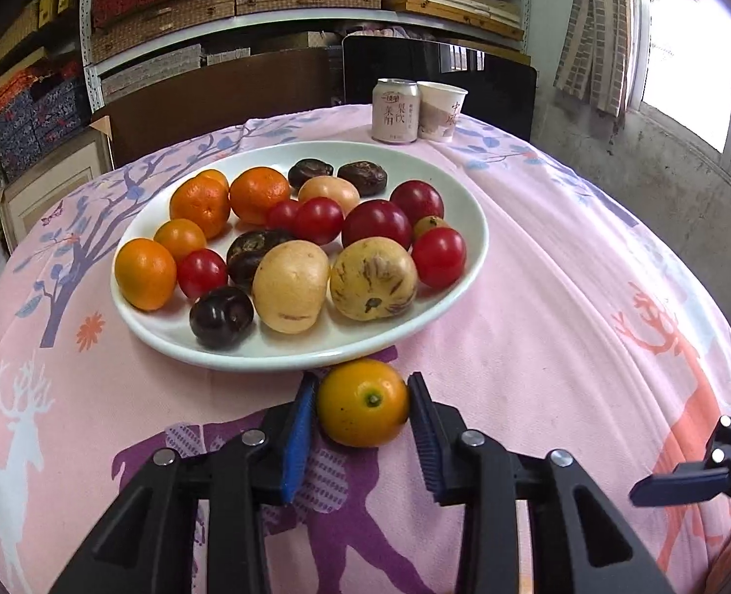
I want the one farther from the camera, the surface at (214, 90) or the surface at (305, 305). The surface at (214, 90)
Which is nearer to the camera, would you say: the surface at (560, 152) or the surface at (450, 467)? The surface at (450, 467)
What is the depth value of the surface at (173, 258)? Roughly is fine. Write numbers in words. Five inches
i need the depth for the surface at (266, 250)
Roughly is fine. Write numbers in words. Six inches
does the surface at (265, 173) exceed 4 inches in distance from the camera Yes
